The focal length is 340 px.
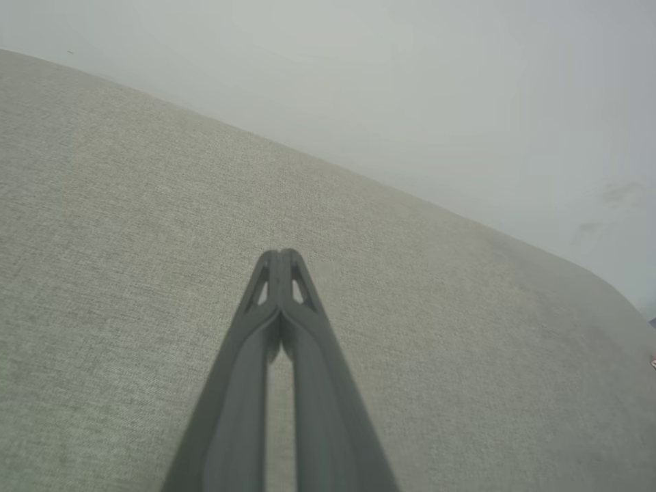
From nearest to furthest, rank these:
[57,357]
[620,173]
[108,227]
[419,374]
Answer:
[57,357]
[108,227]
[419,374]
[620,173]

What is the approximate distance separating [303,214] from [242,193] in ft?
0.20

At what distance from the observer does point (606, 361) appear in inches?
15.15

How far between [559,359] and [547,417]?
0.08 metres

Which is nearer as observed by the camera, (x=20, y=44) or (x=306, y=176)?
(x=306, y=176)

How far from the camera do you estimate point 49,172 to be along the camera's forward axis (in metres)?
0.22

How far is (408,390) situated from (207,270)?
16.1 cm

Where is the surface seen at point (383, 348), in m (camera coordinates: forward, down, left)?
(0.251, 0.074, -0.039)

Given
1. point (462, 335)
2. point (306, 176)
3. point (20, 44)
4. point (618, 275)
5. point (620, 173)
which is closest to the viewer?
point (462, 335)

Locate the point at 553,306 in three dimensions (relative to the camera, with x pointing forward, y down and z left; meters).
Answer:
(0.418, 0.071, -0.264)

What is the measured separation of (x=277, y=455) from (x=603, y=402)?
324mm

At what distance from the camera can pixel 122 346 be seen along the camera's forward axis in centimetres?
17.1

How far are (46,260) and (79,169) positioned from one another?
9.4cm

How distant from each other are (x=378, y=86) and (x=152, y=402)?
0.58 m

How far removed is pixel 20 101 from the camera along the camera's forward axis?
26.9cm

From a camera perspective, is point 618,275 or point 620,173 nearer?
point 620,173

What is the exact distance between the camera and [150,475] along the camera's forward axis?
0.14 metres

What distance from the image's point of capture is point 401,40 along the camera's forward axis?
0.54 meters

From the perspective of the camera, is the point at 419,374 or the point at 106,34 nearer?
the point at 419,374

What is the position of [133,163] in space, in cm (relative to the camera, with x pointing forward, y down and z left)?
(27.1, -7.1, 16.7)

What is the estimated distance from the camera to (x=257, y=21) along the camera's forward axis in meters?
0.51

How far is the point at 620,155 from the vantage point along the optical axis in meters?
0.69

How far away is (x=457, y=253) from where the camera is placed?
1.344 ft
